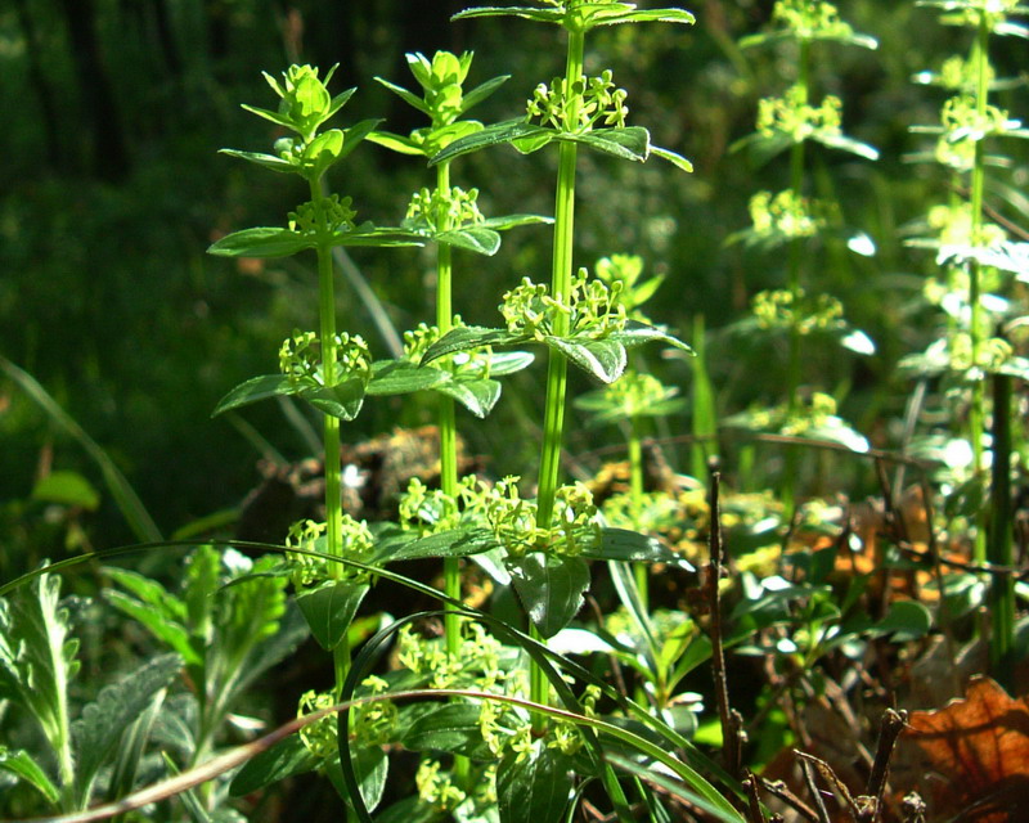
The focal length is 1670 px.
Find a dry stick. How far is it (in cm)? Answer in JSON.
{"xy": [715, 634], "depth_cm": 42.3}
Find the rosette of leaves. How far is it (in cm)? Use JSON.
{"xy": [584, 325], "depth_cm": 39.6}
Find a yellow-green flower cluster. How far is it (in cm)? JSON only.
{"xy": [575, 306], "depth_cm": 39.8}
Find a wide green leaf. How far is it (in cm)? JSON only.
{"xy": [116, 718], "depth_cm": 45.5}
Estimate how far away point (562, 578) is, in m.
0.382
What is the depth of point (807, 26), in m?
0.579
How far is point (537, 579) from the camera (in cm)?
38.1
